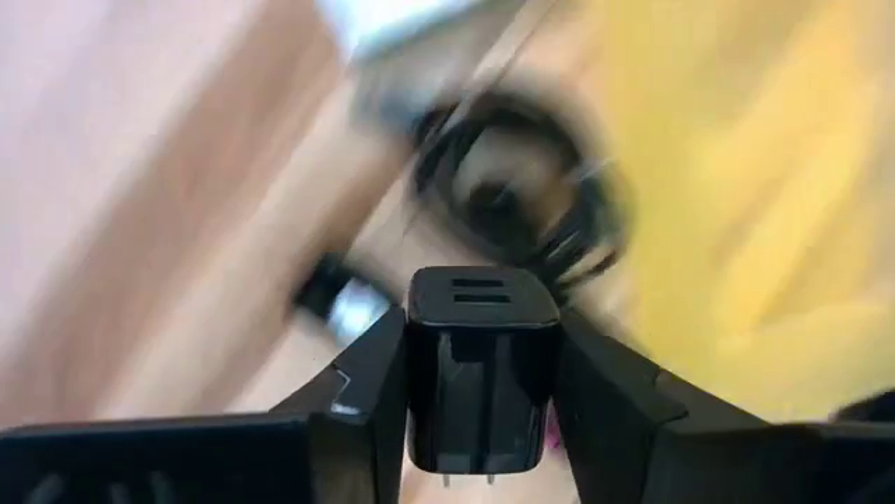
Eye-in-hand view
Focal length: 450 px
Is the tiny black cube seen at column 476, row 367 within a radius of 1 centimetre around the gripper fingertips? nope
